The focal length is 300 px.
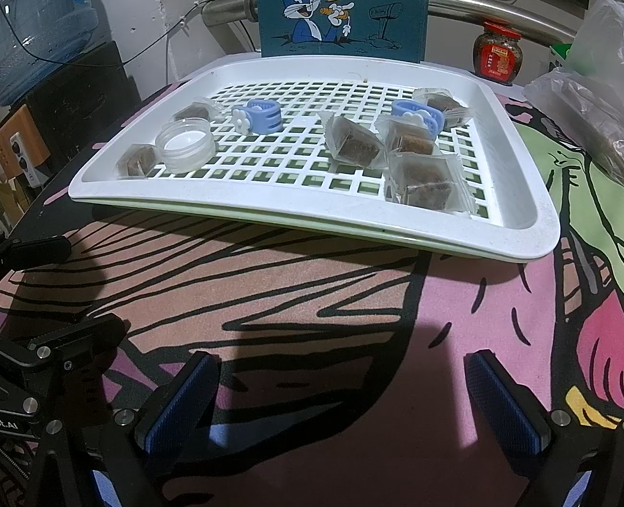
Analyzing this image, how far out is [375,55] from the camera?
1.201ft

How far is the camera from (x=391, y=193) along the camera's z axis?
15.4 centimetres

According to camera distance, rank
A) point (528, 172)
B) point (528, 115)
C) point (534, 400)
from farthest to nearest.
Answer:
point (528, 115) > point (528, 172) > point (534, 400)

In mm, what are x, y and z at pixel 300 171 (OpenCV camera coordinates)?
(-7, -49, 173)

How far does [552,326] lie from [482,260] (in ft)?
0.171

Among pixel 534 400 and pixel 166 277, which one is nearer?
pixel 534 400

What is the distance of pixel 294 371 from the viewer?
0.111m

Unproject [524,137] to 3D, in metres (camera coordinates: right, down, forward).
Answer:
(0.205, -0.119, 0.220)

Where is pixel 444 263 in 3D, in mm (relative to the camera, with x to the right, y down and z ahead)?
(66, 5, 137)

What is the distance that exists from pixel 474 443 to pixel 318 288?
0.313ft

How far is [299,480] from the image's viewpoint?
3.26 inches

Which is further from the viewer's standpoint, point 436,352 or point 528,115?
point 528,115

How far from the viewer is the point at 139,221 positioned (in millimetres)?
180

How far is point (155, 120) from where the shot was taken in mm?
235

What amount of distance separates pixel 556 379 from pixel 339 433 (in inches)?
3.93

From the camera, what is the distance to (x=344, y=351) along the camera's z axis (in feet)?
0.377

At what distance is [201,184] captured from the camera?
0.130 m

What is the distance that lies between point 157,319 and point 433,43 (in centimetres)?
57.5

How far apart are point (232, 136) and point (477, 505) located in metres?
0.266

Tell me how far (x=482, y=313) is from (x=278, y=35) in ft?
1.590

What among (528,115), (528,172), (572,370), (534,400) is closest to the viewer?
(534,400)

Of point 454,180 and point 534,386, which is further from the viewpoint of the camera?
point 454,180

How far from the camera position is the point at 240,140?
208 millimetres
